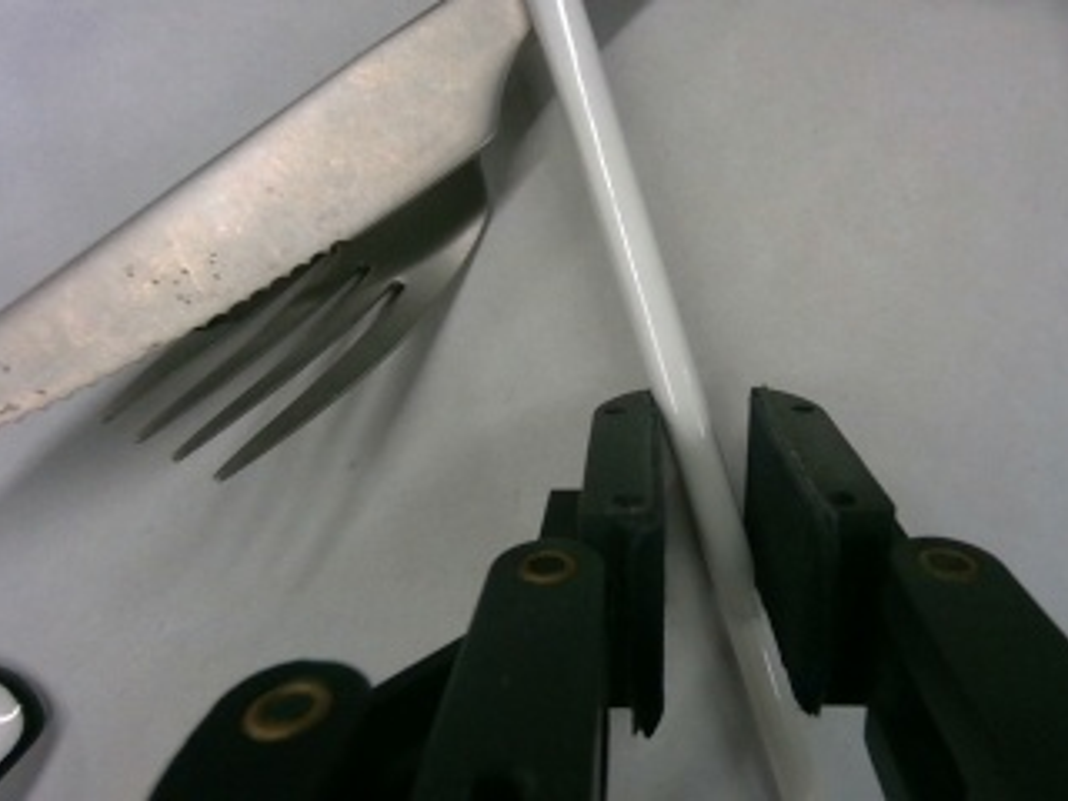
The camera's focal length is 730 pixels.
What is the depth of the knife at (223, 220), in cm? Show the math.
Real size: about 1.9 cm
Opposite edges: (191, 173), (269, 286)
Size in pixels = sqrt((269 - 191)^2 + (286 - 173)^2) = 137 px
Depth = focal length * real size / size in pixels = 730 * 1.9 / 137 = 10.1 cm
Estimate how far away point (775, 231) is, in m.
0.118
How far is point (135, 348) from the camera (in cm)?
9.2
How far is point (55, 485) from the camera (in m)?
0.107
